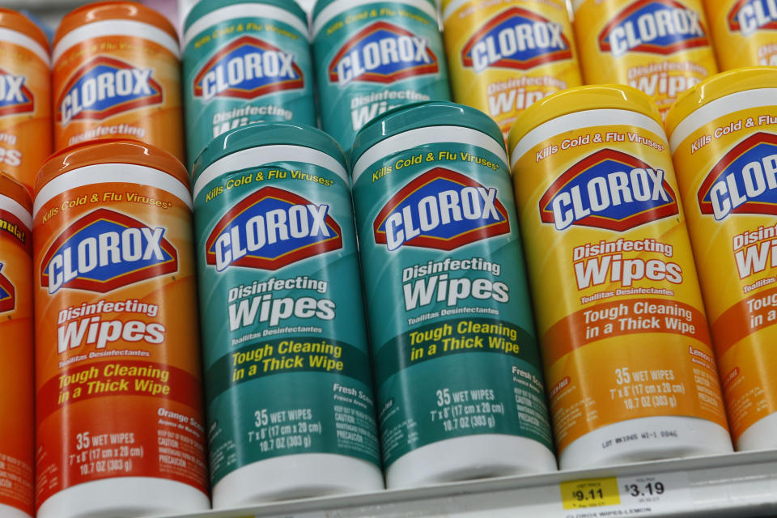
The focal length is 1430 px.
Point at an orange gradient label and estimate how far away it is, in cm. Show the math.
Location: (116, 329)
Edge pixels: (111, 164), (140, 497)
Size in the image = sqrt((140 - 111)^2 + (497 - 164)^2) = 334 px
True size ≈ 17.5 cm
Depth = focal length * true size / size in the image = 1430 * 17.5 / 334 = 74.9 cm
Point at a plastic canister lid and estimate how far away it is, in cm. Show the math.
Location: (266, 138)
Edge pixels: (200, 153), (331, 137)
Size in the image = sqrt((331 - 200)^2 + (153 - 137)^2) = 132 px
True size ≈ 7.3 cm
Depth = focal length * true size / size in the image = 1430 * 7.3 / 132 = 79.1 cm
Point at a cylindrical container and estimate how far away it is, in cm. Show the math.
Location: (448, 299)
Edge pixels: (419, 105), (471, 477)
Size in the image = sqrt((471 - 419)^2 + (477 - 105)^2) = 376 px
True size ≈ 19.8 cm
Depth = focal length * true size / size in the image = 1430 * 19.8 / 376 = 75.3 cm
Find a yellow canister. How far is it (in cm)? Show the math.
Location: (613, 282)
Edge pixels: (574, 88), (648, 457)
Size in the image = sqrt((648 - 574)^2 + (457 - 88)^2) = 376 px
True size ≈ 20.0 cm
Depth = focal length * true size / size in the image = 1430 * 20.0 / 376 = 76.1 cm
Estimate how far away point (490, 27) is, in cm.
93.7
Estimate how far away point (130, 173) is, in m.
0.782
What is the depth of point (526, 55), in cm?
92.4
